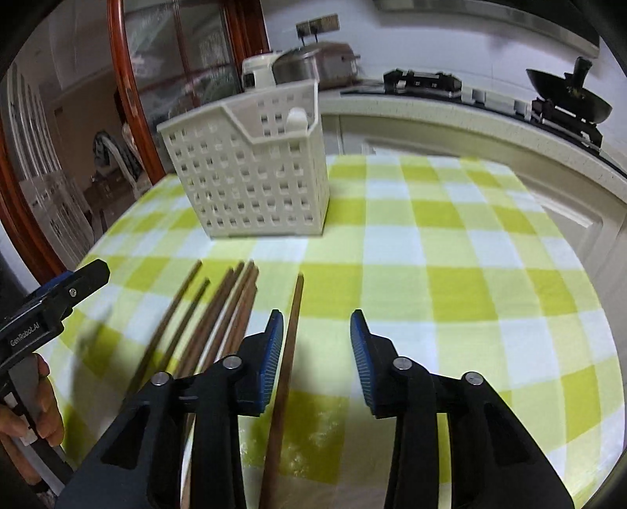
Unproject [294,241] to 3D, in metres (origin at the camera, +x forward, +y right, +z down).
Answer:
(0.249, -0.022, -0.018)

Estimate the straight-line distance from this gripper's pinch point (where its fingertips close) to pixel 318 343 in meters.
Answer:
0.041

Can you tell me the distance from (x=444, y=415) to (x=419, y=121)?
1.615 ft

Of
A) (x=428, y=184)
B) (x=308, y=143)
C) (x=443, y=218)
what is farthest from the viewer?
(x=428, y=184)

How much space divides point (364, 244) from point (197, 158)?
18.4 centimetres

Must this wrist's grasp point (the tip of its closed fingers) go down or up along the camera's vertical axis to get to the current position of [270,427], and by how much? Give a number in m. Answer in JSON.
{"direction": "down", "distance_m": 0.068}

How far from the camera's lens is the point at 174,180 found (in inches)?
19.80

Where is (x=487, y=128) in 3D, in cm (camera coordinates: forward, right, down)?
(30.9, 31.3, -23.8)

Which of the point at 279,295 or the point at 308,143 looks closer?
the point at 308,143

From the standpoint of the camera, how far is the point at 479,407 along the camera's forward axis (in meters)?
0.052

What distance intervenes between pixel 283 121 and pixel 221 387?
0.256 meters

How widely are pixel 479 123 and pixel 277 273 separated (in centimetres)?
43.4

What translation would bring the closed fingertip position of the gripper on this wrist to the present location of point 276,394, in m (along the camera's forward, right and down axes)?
(0.008, -0.026, 0.051)

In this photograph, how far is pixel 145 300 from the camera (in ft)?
0.710

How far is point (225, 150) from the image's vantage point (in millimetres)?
190

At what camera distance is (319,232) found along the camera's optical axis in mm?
243

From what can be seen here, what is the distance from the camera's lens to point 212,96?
105.3 centimetres

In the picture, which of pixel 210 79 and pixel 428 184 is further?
pixel 210 79

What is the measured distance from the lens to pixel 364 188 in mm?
313

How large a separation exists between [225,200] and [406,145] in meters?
0.425

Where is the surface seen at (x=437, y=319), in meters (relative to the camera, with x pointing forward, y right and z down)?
(0.160, 0.091, 0.045)

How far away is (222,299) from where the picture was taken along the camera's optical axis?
0.660ft

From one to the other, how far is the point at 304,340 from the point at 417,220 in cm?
17.7

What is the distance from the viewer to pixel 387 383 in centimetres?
7.2

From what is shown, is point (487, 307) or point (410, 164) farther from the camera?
point (410, 164)

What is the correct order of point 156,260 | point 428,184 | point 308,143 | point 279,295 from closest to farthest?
point 308,143 → point 279,295 → point 156,260 → point 428,184

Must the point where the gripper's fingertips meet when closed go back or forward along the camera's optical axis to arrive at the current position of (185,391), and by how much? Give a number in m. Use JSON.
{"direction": "back", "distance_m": 0.061}
